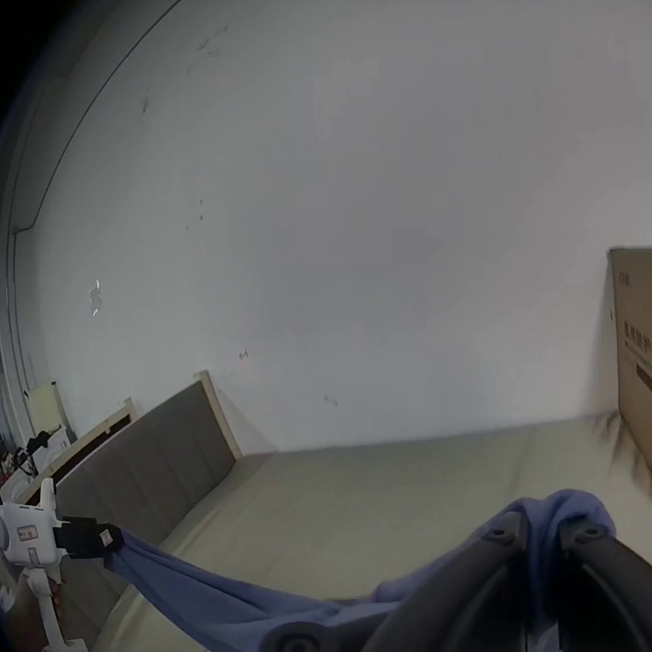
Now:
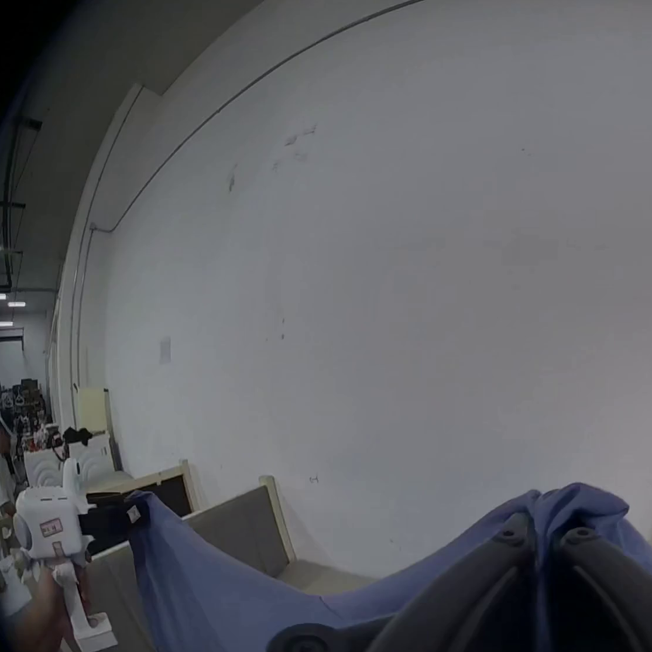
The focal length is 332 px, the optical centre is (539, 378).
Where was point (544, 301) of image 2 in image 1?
[457, 109]
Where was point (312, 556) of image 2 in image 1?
[255, 447]
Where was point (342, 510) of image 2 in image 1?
[274, 378]
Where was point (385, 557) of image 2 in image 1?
[324, 420]
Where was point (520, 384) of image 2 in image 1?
[437, 189]
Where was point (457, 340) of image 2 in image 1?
[372, 160]
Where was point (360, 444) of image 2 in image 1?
[283, 295]
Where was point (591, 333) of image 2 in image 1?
[507, 131]
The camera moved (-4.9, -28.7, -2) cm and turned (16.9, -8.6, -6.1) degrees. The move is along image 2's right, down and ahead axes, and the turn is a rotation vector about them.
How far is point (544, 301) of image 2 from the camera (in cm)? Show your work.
Same point in image 1: (457, 109)
Lens distortion: too large to triangulate
Depth by eye ≈ 89.8 cm
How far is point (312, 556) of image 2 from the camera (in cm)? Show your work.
Same point in image 1: (255, 447)
Lens distortion: too large to triangulate
Depth by eye ≈ 106.4 cm
